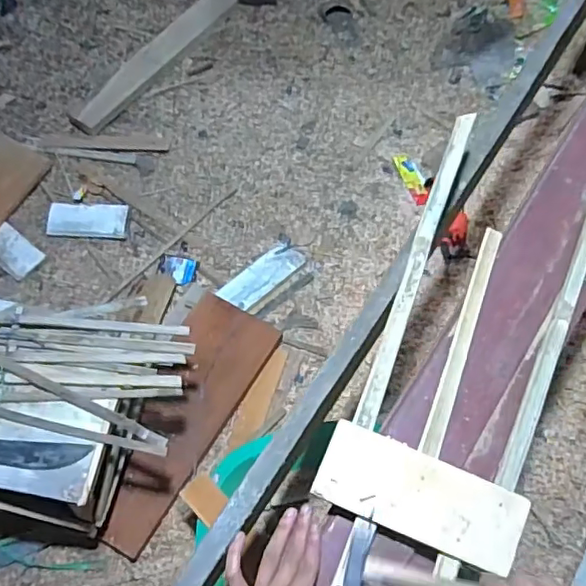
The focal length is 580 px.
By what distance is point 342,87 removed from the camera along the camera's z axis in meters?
1.64

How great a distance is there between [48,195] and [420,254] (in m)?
1.14

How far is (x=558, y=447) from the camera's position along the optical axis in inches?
36.89

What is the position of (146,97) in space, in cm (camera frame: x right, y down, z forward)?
(-40.6, -53.5, 164.9)

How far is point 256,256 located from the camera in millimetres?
1409

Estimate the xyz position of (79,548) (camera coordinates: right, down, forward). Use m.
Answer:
(-0.423, 0.507, 1.104)

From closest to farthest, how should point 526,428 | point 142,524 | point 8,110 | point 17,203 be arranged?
point 526,428 → point 142,524 → point 17,203 → point 8,110

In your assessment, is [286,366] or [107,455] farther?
[286,366]

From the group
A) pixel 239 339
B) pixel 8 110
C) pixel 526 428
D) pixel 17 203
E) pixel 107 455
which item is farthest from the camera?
pixel 8 110

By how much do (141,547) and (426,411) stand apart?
743mm

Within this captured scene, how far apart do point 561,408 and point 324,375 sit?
0.51 metres

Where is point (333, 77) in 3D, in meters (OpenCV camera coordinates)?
(0.111, -0.590, 1.659)

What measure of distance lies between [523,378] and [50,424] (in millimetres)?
726

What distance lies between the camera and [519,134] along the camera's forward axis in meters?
1.56

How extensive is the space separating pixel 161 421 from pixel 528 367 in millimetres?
760

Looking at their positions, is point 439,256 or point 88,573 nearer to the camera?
point 88,573

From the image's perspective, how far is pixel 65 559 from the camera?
3.611 ft

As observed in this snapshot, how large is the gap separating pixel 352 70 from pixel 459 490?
4.505ft

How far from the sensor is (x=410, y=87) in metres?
1.67

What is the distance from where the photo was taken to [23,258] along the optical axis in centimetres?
140.6

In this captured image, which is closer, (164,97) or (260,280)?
(260,280)

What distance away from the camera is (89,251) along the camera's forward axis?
4.677 ft

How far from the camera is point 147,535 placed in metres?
1.10
